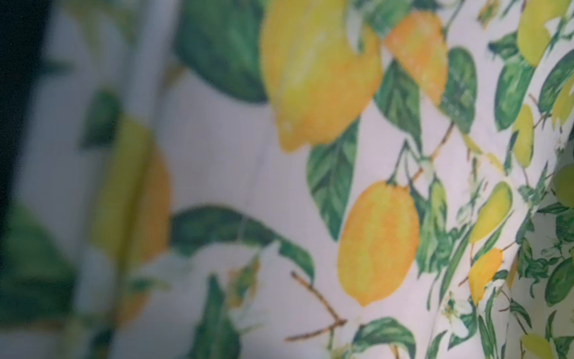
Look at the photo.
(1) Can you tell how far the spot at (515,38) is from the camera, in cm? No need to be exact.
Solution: 9 centimeters
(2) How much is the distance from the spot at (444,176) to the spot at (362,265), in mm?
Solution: 33 millimeters
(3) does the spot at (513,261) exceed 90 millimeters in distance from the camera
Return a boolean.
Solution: true
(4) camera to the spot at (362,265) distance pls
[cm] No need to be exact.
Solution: 8 centimeters
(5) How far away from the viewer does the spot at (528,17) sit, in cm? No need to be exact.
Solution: 9 centimeters
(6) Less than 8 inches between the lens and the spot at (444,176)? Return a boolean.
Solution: true
